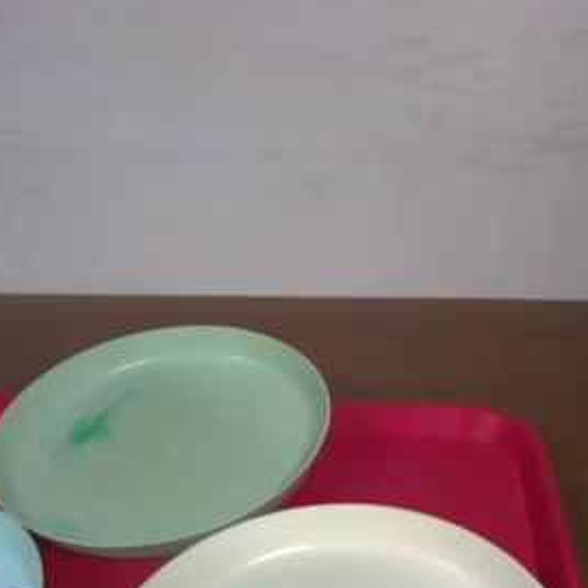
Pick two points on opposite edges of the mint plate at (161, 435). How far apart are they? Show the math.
True size ~ 18.9 cm
Opposite edges: (4, 508), (315, 368)
Size in the image = sqrt((315 - 4)**2 + (508 - 368)**2) = 341 px
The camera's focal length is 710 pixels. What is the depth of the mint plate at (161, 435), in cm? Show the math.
Distance = focal length * true size / size in the image = 710 * 18.9 / 341 = 39.4 cm
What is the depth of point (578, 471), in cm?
40.5
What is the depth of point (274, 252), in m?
0.61
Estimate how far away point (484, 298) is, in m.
0.62
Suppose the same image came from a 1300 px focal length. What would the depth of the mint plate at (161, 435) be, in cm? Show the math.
Distance = focal length * true size / size in the image = 1300 * 18.9 / 341 = 72.1 cm
